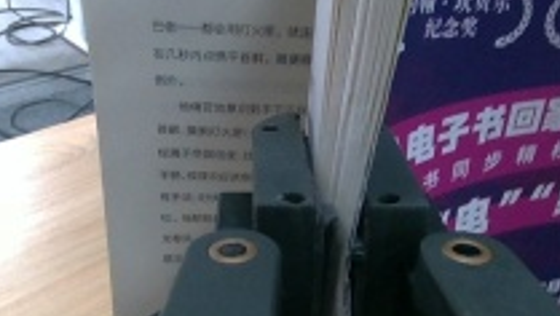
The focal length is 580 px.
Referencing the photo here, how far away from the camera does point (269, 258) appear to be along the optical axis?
0.242 feet

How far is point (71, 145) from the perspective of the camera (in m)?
0.469

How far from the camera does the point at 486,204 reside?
0.160 meters

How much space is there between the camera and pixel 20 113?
1.618 metres

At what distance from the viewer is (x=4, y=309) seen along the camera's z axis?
0.326m

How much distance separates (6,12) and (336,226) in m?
2.391

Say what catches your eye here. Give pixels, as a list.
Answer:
- white text page (207, 52)

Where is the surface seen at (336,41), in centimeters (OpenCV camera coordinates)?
(0.8, -1.7, 8.5)

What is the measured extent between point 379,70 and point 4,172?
41.0 centimetres

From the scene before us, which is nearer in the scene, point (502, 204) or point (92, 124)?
point (502, 204)

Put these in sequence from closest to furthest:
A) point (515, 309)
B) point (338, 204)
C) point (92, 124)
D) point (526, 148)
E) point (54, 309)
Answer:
point (515, 309) → point (338, 204) → point (526, 148) → point (54, 309) → point (92, 124)

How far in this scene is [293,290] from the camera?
0.083 m

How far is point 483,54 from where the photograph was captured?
0.463 feet

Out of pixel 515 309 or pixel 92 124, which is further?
pixel 92 124

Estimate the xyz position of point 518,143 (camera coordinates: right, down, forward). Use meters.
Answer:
(0.063, -0.004, 0.154)

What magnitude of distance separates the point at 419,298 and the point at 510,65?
0.091 meters

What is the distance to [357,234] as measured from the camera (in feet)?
0.283
